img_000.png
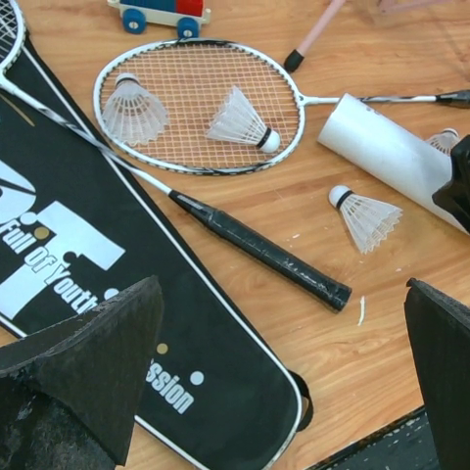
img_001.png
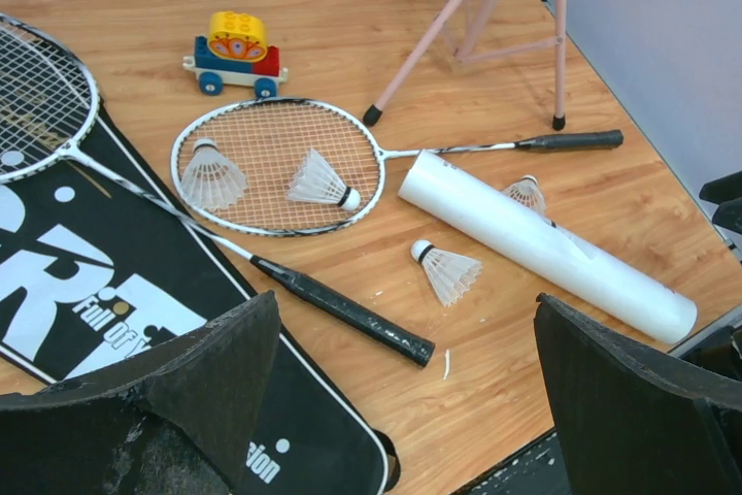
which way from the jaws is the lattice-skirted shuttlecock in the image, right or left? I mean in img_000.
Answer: left
